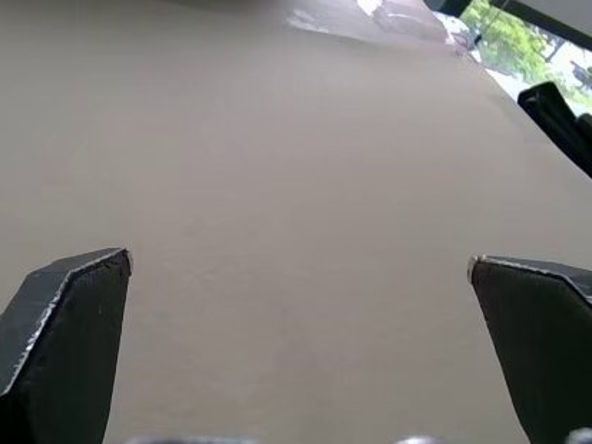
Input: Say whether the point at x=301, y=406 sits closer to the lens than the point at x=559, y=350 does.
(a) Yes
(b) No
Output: b
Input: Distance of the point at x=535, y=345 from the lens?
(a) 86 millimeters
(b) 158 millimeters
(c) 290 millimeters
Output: a
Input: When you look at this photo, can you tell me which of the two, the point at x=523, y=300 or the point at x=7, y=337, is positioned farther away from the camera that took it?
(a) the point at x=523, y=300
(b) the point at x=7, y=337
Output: a
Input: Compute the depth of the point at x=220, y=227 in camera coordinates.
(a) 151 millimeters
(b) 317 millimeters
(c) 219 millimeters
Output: c
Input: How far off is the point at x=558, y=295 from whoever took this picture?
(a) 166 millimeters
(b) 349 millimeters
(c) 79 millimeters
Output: c
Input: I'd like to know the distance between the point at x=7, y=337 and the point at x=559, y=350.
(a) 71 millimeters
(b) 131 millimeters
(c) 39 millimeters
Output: a
